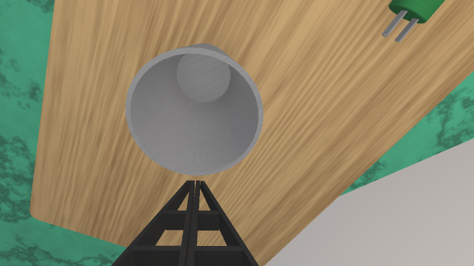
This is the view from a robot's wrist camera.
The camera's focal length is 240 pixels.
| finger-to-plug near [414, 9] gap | 21.8 cm |
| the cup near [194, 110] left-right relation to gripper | left |
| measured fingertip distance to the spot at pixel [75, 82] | 21.8 cm |
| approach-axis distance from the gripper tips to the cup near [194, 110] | 14.5 cm |
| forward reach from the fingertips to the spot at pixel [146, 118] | 8.1 cm |
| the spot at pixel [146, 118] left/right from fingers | left 4.0 cm |
